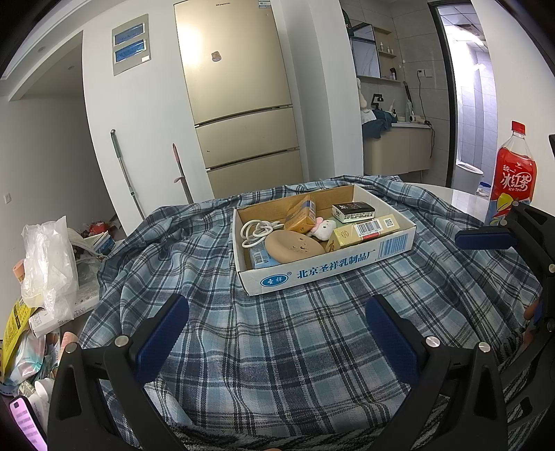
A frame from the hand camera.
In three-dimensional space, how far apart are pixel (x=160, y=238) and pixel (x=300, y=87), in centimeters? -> 153.1
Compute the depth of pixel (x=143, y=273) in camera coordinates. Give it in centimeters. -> 29.0
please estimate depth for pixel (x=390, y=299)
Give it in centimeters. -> 20.6
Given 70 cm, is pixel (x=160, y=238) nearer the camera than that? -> yes
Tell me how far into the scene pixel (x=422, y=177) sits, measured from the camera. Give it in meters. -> 1.770
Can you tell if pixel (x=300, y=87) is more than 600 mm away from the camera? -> yes
